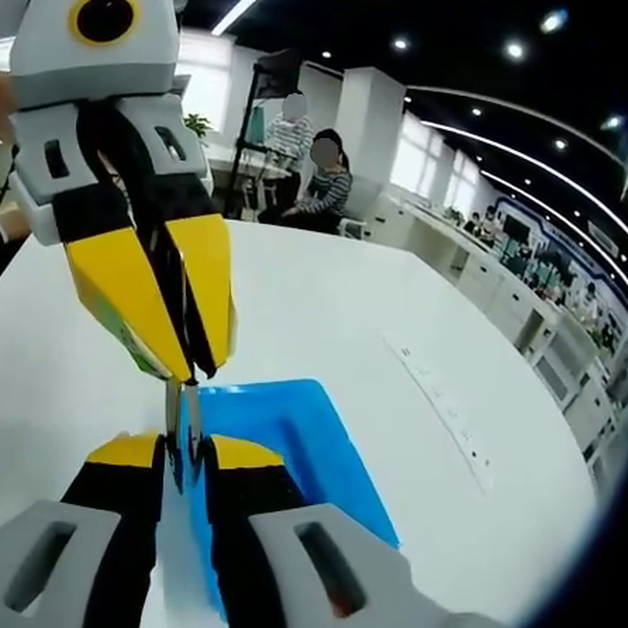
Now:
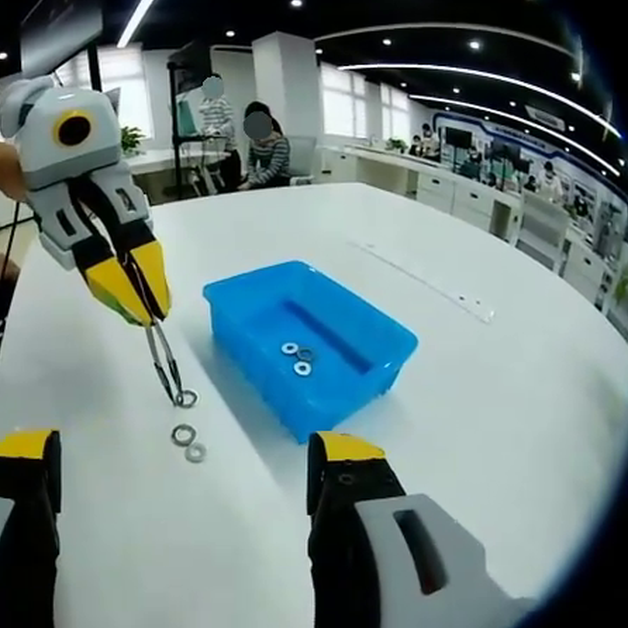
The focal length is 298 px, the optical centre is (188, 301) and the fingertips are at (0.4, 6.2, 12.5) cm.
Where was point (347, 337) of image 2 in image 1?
[325, 486]
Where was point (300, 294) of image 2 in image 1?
[299, 417]
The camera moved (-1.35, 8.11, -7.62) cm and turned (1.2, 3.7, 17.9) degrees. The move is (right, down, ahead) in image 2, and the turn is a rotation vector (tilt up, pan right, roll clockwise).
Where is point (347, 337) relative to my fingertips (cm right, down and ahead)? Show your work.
In image 1: (325, 486)
Lens distortion: too large to triangulate
Depth ≈ 25.8 cm
Right of the camera ≈ 15.4 cm
Down from the camera ≈ 3.5 cm
From the fingertips = (right, down, depth) − fingertips = (15.4, 3.5, 25.8) − (0.4, 6.2, 12.5) = (15.0, -2.7, 13.3) cm
Between the fingers? no
